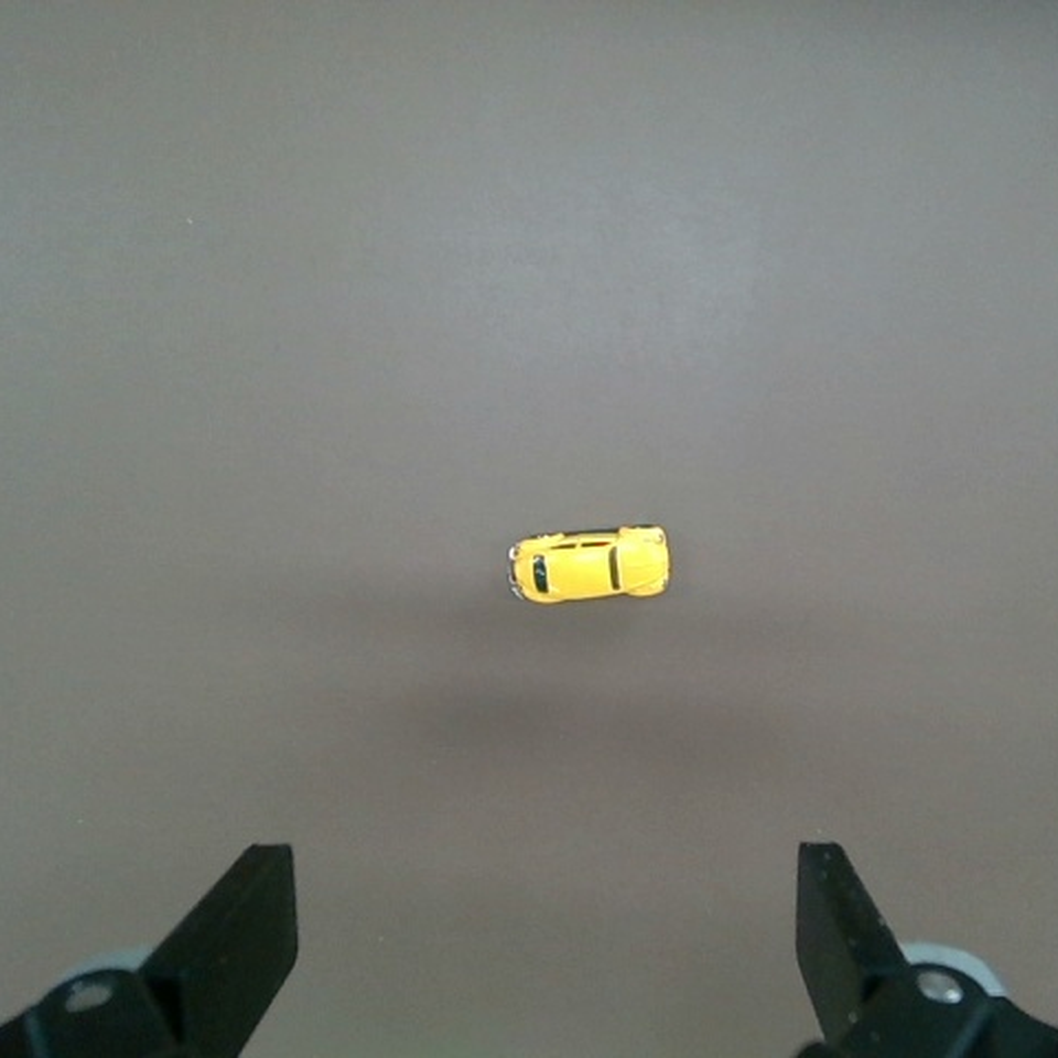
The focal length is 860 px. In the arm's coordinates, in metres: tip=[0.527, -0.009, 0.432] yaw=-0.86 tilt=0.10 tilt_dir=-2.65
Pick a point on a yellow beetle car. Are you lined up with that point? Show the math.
Yellow beetle car: pixel (591, 563)
Where the gripper would land: (600, 513)
Offset right in the image ≈ -0.006 m
Offset up in the image ≈ -0.028 m
Image right, in the arm's axes = (cos(yaw), sin(yaw)) = (cos(-0.86), sin(-0.86)) = (0.652, -0.758)
Image up, in the arm's axes = (-sin(yaw), cos(yaw)) = (0.758, 0.652)
Move = offset right × image right + offset up × image up = -0.006 × (0.652, -0.758) + (-0.028) × (0.758, 0.652) = (-0.025, -0.014) m
Target = tip + move = (0.527, -0.009) + (-0.025, -0.014) = (0.502, -0.023) m
Distance to move = √((-0.025)² + (-0.014)²) = 0.029 m
Lined up (within 0.02 m)? 0.029 ≥ 0.02, so no
